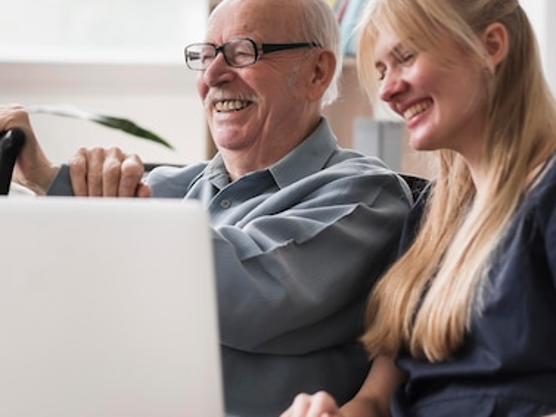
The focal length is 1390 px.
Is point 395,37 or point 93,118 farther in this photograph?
point 93,118

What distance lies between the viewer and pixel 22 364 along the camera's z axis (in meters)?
1.41

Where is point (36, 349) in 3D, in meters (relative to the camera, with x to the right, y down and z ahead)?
(-0.24, 0.14, 1.39)

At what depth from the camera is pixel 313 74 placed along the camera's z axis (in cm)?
217

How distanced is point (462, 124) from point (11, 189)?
78cm

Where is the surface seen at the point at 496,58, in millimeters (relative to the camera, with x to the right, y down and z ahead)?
(272, -187, 1732)

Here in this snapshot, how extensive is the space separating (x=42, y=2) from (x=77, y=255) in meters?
3.52

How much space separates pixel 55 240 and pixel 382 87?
1.91ft

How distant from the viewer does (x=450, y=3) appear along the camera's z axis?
1.72 m

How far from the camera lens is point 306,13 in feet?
7.09

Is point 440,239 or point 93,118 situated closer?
point 440,239

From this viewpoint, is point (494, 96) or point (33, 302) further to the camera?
point (494, 96)

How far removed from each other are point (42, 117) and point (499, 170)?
3.08 meters

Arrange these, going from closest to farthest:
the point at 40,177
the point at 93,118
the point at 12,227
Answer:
the point at 12,227, the point at 40,177, the point at 93,118

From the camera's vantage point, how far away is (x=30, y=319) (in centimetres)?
139

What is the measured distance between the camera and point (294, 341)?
74.6 inches

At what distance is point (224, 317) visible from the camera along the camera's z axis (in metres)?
1.84

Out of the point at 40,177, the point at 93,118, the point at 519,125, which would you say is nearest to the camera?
the point at 519,125

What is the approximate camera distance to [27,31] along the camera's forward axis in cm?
471

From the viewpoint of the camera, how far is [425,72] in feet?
5.67

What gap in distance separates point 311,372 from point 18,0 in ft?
10.0

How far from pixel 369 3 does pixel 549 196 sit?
384 millimetres

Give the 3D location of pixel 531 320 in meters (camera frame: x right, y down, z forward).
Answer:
(0.29, 0.13, 1.58)
